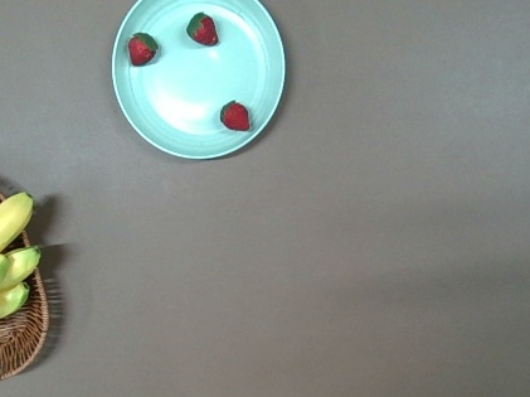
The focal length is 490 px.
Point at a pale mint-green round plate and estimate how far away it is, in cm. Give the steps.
Location: (171, 97)
Opposite edges: (112, 66), (285, 66)
Span in pixels = 285 - 112 = 173 px
Real span ≈ 19.9 cm
Depth = focal length × real span / span in pixels = 490 × 19.9 / 173 = 56.4 cm
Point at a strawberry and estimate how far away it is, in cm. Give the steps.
Location: (202, 30)
Opposite edges: (191, 18), (216, 43)
Span in pixels = √((216 - 191)² + (43 - 18)²) = 35 px
Real span ≈ 3.7 cm
Depth = focal length × real span / span in pixels = 490 × 3.7 / 35 = 51.8 cm
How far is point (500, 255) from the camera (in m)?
0.606
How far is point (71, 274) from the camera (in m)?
0.637
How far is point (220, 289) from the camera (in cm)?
63.2
